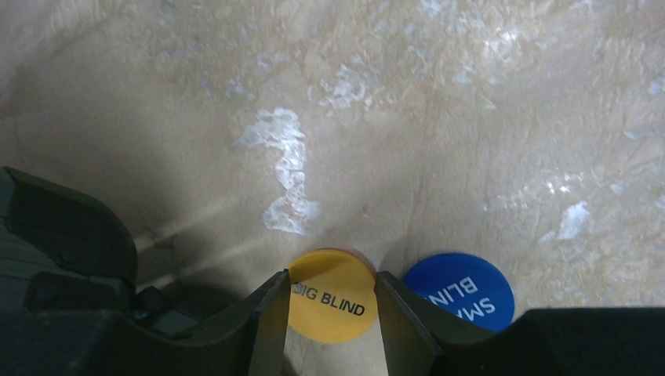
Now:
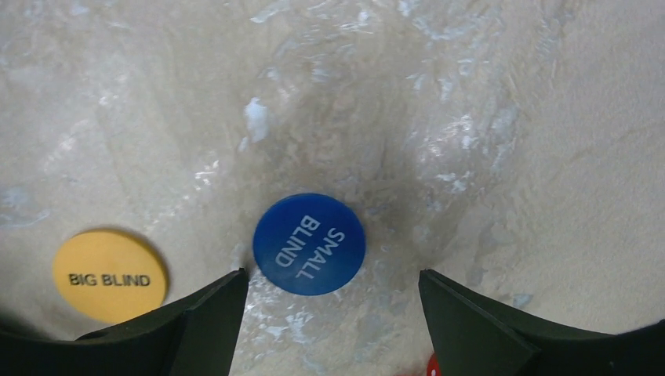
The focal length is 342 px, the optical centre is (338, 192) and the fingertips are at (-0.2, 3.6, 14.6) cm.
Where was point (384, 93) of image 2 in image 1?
out of view
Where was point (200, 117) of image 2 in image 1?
[518, 200]
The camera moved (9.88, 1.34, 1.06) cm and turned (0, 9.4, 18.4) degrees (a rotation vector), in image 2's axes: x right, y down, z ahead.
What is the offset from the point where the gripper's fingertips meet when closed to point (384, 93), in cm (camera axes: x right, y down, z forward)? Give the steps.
In image 1: out of view, so can't triangulate
Depth ≈ 13.0 cm
Right of the camera = (x - centre x) * depth / focal length = (384 - 338) * 13.0 / 342 = 1.7 cm
Down from the camera = (y - centre y) * depth / focal length = (93 - 192) * 13.0 / 342 = -3.8 cm
Offset = (right, down, depth) - fingertips = (1.7, -3.8, 13.0) - (-0.2, 3.6, 14.6) = (1.9, -7.4, -1.6) cm
Between the fingers? no
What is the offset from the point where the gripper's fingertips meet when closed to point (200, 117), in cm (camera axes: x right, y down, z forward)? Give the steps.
In image 1: (518, 200)
Lens distortion: small
Without the rotation = (518, 200) rotated by (0, -9.4, -18.4) degrees = (446, 155)
Shift in x = 446 - 200 = 246 px
Pixels from centre = 446 - 338 = 108 px
Depth = (focal length * move right - pixels from centre * move ahead) / shift = (342 * 9.88 - 108 * 1.06) / 246 = (3378.96 - 114.48) / 246 = 3264.48 / 246 = 13.3 cm
Right of the camera = (x - centre x) * depth / focal length = (200 - 338) * 13.3 / 342 = -5.4 cm
Down from the camera = (y - centre y) * depth / focal length = (117 - 192) * 13.3 / 342 = -2.9 cm
Offset = (right, down, depth) - fingertips = (-5.4, -2.9, 13.3) - (-0.2, 3.6, 14.6) = (-5.2, -6.5, -1.3) cm
Between the fingers? no
